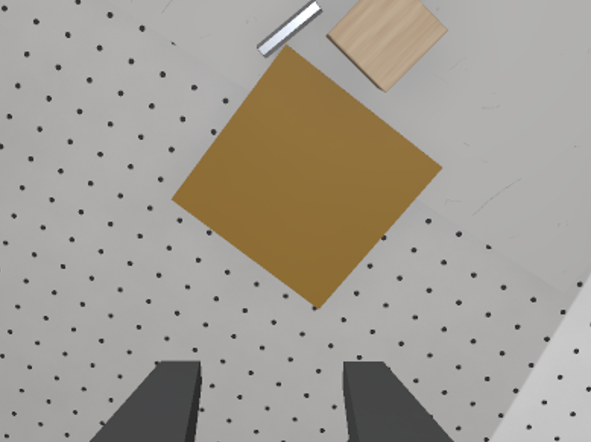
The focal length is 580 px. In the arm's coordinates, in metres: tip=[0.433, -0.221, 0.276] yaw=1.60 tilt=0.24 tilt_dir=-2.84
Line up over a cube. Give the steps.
Cube: pixel (386, 32)
Spot straight below the gripper: (301, 140)
Error right in the image ≈ 0.038 m
Error up in the image ≈ 0.053 m
Image right, in the arm's axes = (cos(yaw), sin(yaw)) = (cos(1.60), sin(1.60)) = (-0.029, 1.000)
Image up, in the arm's axes = (-sin(yaw), cos(yaw)) = (-1.000, -0.029)
Move = error right · image right + error up · image up = 0.038 · (-0.029, 1.000) + 0.053 · (-1.000, -0.029) = (-0.054, 0.036) m
Goal = tip + move = (0.433, -0.221) + (-0.054, 0.036) = (0.379, -0.185) m
Distance to move = √((-0.054)² + 0.036²) = 0.065 m
Lined up before moving (within 0.02 m)? 0.065 ≥ 0.02, so no
